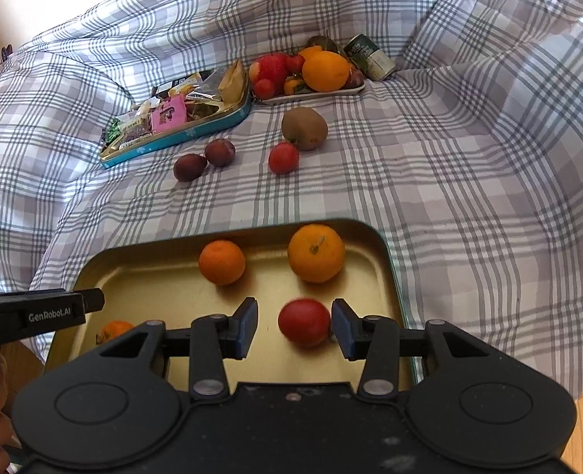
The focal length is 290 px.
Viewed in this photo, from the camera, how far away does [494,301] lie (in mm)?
197

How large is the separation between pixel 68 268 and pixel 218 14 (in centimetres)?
48.0

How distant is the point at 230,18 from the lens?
400 mm

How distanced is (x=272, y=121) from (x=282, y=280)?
275mm

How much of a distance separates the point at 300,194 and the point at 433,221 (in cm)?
13.7

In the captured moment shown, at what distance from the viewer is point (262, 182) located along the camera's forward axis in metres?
0.33

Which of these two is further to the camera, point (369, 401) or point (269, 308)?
point (269, 308)

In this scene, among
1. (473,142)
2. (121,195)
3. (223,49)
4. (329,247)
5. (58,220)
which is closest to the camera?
(329,247)

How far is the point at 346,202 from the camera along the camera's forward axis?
0.934 feet

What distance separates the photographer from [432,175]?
11.09 inches

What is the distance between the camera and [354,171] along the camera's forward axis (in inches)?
12.08

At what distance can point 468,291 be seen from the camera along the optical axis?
0.20 meters

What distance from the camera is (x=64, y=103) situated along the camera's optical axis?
41.4 cm

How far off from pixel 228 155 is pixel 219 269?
17.8 cm

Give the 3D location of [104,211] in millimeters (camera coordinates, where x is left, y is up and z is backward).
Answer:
(270, 35, -357)

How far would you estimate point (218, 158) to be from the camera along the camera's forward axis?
0.35 metres

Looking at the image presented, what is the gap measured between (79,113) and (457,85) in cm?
68.0

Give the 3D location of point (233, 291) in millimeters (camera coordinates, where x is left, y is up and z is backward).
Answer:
(50, -47, -246)

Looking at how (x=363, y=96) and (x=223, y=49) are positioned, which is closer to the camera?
(x=363, y=96)

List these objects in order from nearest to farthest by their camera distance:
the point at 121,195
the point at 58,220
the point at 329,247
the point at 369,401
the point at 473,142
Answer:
1. the point at 369,401
2. the point at 329,247
3. the point at 473,142
4. the point at 121,195
5. the point at 58,220

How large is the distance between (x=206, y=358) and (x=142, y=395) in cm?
2.1

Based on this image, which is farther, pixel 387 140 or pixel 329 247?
pixel 387 140

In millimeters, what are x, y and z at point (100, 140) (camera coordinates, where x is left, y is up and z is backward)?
(394, 196, -482)
